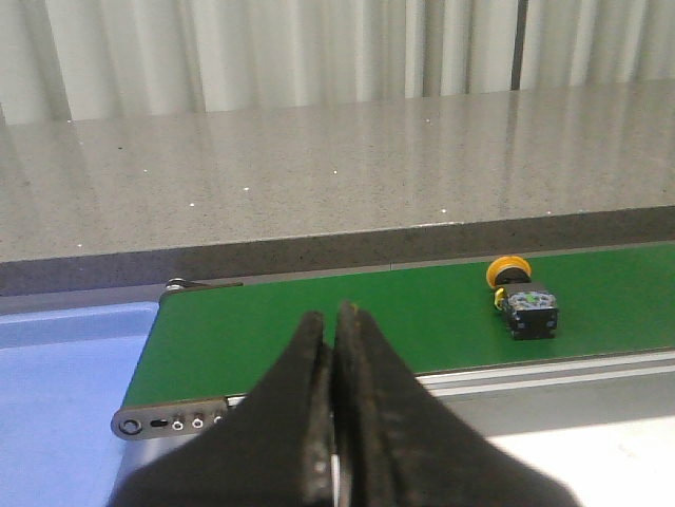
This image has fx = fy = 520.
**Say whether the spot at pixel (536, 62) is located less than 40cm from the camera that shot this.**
no

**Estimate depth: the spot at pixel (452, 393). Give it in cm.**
38.9cm

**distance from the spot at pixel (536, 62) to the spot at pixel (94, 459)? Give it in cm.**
106.9cm

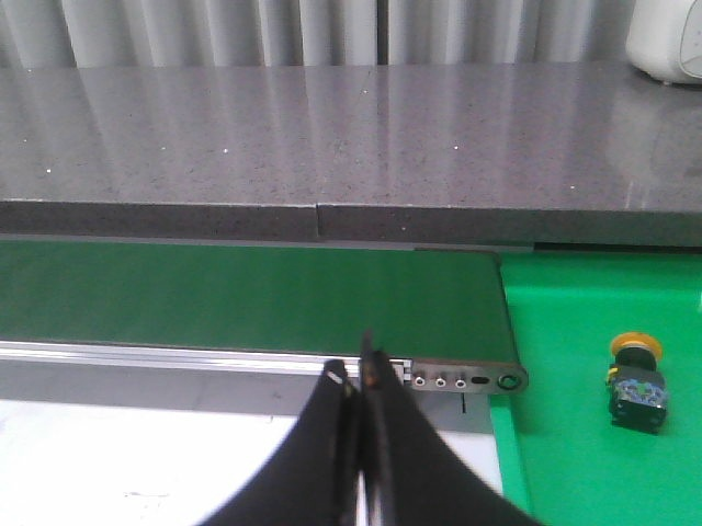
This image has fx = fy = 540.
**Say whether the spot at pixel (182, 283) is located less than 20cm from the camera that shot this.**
no

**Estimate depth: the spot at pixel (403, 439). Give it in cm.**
8.0cm

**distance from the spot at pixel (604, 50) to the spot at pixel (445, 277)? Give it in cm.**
79.1cm

